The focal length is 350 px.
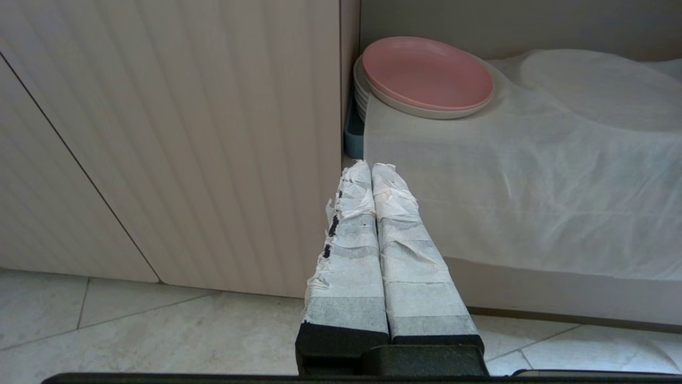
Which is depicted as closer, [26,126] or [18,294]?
[26,126]

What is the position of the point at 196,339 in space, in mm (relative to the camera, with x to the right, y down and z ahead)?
(-319, 311, 756)

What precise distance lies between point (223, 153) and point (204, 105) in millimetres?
77

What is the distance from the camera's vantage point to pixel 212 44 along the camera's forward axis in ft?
1.248

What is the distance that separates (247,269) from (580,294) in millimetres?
662

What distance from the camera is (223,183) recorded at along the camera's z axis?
53.6 cm

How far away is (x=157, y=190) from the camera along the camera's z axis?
0.564m

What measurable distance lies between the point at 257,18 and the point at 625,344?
0.933 metres

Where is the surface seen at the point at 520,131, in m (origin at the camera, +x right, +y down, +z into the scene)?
(0.247, -0.090, 0.486)

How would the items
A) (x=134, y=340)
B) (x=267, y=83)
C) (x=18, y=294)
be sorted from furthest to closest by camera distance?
(x=18, y=294), (x=134, y=340), (x=267, y=83)

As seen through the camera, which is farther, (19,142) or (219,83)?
(19,142)

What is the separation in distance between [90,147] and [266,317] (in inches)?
19.02

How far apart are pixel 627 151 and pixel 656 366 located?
0.548m

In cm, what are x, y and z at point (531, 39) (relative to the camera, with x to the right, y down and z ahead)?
(37.9, -31.4, 69.9)

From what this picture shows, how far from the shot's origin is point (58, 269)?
31.54 inches

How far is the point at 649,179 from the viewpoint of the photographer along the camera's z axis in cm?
47.4

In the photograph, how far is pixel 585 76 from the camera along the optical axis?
571 mm

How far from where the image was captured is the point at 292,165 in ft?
1.626

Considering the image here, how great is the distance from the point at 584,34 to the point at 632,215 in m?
0.391

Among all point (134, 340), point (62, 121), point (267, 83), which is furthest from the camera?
point (134, 340)

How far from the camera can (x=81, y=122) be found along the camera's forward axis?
1.576ft

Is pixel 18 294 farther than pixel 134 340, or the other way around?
pixel 18 294

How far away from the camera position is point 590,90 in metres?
0.539
